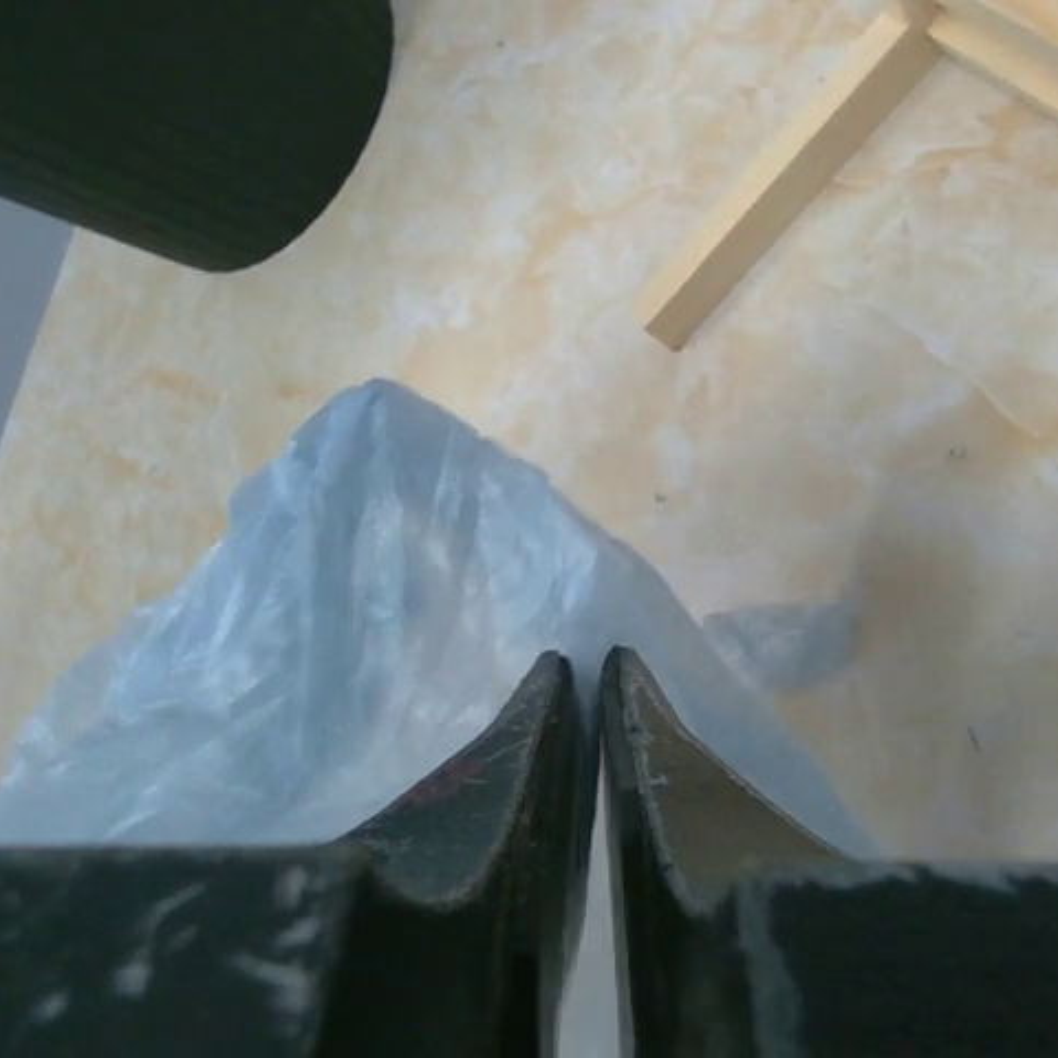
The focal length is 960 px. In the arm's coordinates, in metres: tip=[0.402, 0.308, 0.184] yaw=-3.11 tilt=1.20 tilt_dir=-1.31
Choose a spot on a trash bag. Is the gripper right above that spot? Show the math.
Trash bag: pixel (294, 684)
Going straight down, the gripper lands at: (874, 730)
Gap right in the image ≈ -0.068 m
Gap up in the image ≈ 0.001 m
Image right, in the arm's axes = (cos(yaw), sin(yaw)) = (cos(-3.11), sin(-3.11)) = (-1.000, -0.032)
Image up, in the arm's axes = (-sin(yaw), cos(yaw)) = (0.032, -1.000)
Move = gap right × image right + gap up × image up = -0.068 × (-1.000, -0.032) + 0.001 × (0.032, -1.000) = (0.068, 0.001) m
Goal = tip + move = (0.402, 0.308) + (0.068, 0.001) = (0.470, 0.309) m
Distance to move = √(0.068² + 0.001²) = 0.068 m
Lined up (within 0.02 m)? 0.068 ≥ 0.02, so no
